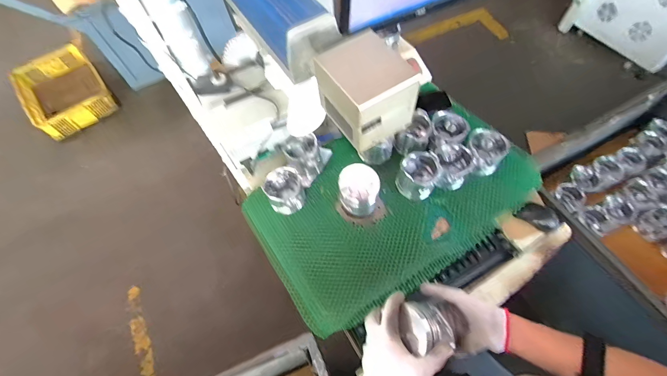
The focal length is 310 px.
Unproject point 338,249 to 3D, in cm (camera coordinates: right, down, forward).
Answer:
(1.3, 14.4, 73.6)

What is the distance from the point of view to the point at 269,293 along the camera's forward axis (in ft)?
4.367

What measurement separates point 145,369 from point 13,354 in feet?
2.119

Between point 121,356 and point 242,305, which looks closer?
point 242,305

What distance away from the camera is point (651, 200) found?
945 mm

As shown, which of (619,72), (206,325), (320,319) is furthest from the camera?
(619,72)

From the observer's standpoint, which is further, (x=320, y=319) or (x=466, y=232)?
(x=466, y=232)

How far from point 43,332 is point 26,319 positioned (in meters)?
0.090

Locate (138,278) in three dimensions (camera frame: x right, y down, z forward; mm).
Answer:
(-922, 428, 1472)

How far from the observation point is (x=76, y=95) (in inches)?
83.46

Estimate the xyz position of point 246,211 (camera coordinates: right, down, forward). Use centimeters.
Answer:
(-22.1, 6.0, 79.1)

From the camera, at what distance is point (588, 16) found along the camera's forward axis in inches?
75.28

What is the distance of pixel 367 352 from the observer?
0.460 meters

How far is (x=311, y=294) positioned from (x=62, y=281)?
163.9 centimetres

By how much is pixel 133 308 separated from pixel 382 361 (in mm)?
1422

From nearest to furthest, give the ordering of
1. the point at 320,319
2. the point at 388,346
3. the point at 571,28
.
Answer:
1. the point at 388,346
2. the point at 320,319
3. the point at 571,28

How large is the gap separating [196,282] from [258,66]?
105.6 cm

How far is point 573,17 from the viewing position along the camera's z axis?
203.8cm

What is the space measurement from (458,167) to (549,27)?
2239 millimetres

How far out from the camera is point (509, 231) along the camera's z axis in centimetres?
78.6

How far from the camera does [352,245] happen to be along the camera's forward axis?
73.6 centimetres

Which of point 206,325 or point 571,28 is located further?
point 571,28

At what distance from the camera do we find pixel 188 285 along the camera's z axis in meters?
1.421
